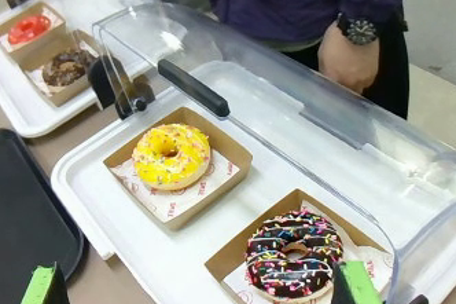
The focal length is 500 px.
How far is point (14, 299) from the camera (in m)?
0.512
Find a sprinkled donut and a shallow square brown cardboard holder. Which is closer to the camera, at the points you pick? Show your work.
Sprinkled donut: at (305, 231), depth: about 46.7 cm
Shallow square brown cardboard holder: at (223, 142), depth: about 60.4 cm
Depths: 46.7 < 60.4
Answer: sprinkled donut
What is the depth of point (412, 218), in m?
0.331
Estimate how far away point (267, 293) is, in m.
0.444
